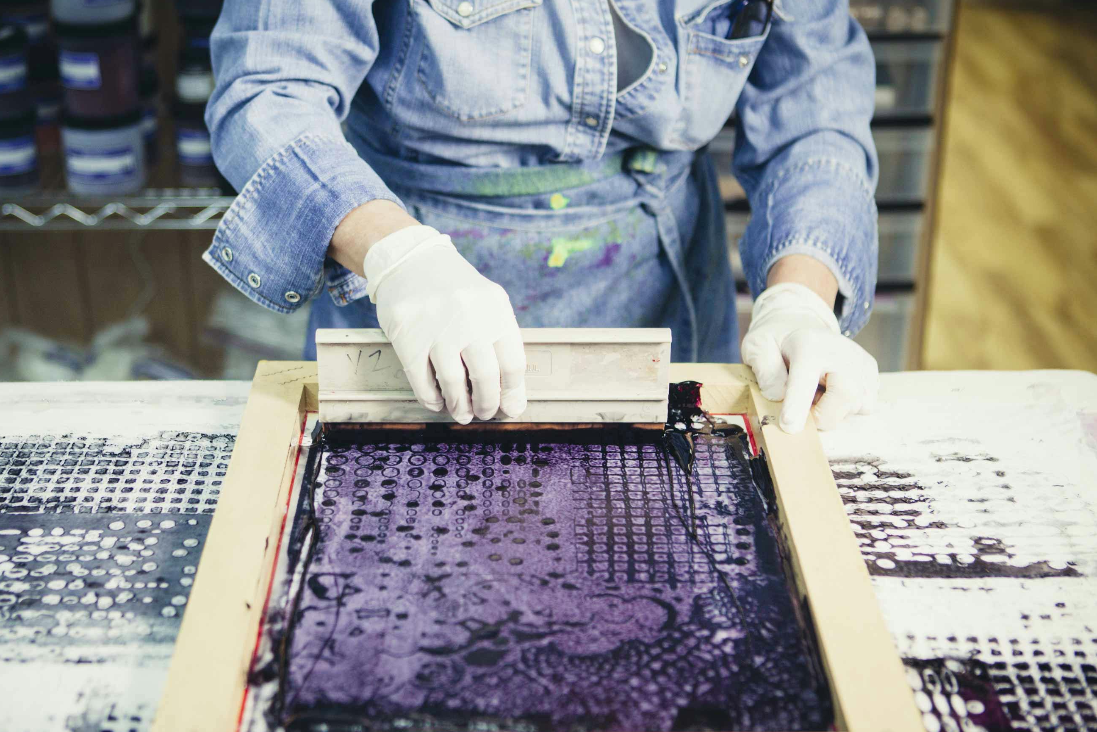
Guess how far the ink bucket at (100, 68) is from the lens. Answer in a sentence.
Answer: The z-distance from the camera to the ink bucket at (100, 68) is 1.97 m.
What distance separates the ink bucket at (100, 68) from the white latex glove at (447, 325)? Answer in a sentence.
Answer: The estimated distance from the white latex glove at (447, 325) to the ink bucket at (100, 68) is 0.86 m.
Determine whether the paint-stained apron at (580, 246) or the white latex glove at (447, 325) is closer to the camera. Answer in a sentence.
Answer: Looking at the paint-stained apron at (580, 246) and the white latex glove at (447, 325), what sits nearer the lens is the white latex glove.
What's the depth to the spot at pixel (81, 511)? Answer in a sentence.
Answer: The spot at pixel (81, 511) lies at roughly 1.30 m from the camera.
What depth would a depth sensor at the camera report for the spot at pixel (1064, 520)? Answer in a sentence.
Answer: The depth of the spot at pixel (1064, 520) is 1.29 m.
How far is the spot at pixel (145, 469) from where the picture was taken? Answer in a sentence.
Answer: The spot at pixel (145, 469) appears at a camera distance of 1.35 m.
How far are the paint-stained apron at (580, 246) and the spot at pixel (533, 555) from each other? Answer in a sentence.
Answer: From the paint-stained apron at (580, 246) to the spot at pixel (533, 555) it is 0.47 m.
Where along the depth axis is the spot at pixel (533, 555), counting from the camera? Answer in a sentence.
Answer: In camera coordinates, the spot at pixel (533, 555) has a depth of 1.20 m.
